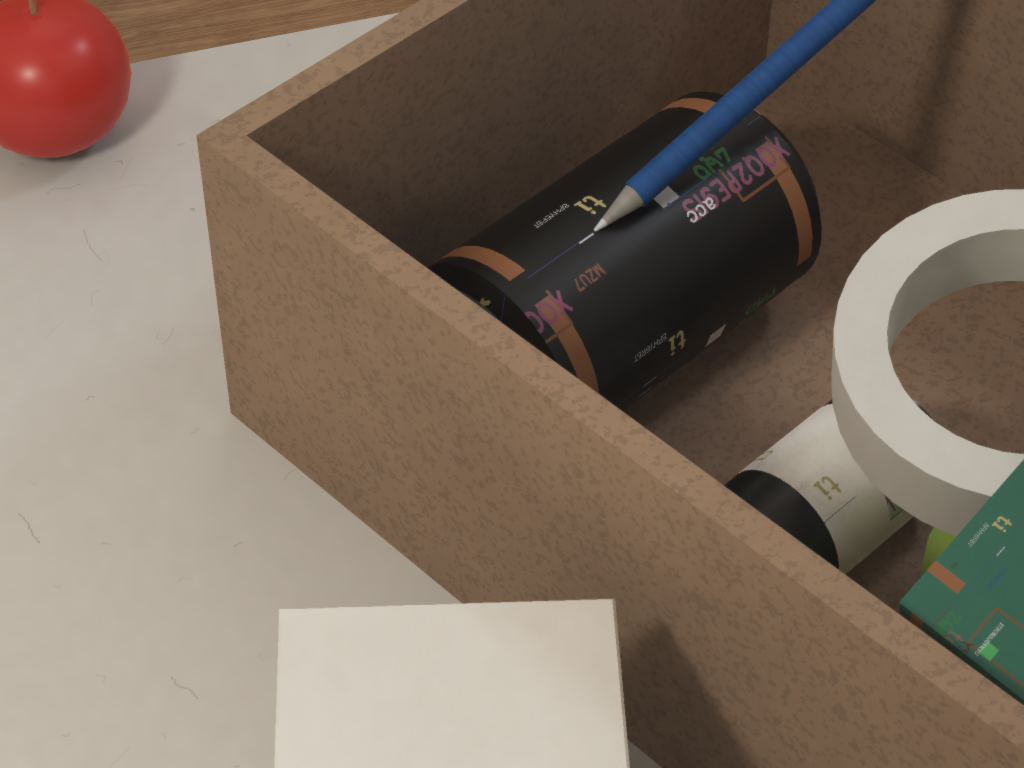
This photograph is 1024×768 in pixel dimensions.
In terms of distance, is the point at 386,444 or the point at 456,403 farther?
the point at 386,444

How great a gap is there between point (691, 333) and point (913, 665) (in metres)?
0.204

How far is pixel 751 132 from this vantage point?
2.533 ft

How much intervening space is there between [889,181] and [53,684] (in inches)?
13.58

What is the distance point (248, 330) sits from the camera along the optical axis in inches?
29.36

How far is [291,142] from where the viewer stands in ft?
2.357

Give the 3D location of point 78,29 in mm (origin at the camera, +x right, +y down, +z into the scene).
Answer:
(-150, -123, 841)

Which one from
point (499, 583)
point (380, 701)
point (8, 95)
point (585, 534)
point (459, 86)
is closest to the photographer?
point (380, 701)

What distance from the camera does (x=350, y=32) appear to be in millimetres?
921

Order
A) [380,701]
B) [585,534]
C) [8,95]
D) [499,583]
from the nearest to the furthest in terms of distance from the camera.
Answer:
[380,701] → [585,534] → [499,583] → [8,95]

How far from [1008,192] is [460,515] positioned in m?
0.182

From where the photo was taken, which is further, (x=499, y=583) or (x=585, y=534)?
(x=499, y=583)

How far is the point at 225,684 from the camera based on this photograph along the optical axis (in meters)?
0.717

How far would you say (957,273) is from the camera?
69.5cm

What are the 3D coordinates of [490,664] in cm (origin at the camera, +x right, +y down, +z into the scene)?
(-0.5, 7.1, 61.8)

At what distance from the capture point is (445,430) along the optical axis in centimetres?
68.5

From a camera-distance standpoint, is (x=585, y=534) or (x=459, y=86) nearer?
(x=585, y=534)

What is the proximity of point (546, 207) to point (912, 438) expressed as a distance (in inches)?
6.22

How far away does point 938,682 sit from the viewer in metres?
0.571

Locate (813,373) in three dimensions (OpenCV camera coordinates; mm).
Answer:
(99, -3, 798)

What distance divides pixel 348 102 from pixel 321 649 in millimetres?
186

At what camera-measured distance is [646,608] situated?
654 millimetres

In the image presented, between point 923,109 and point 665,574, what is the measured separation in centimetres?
27.7
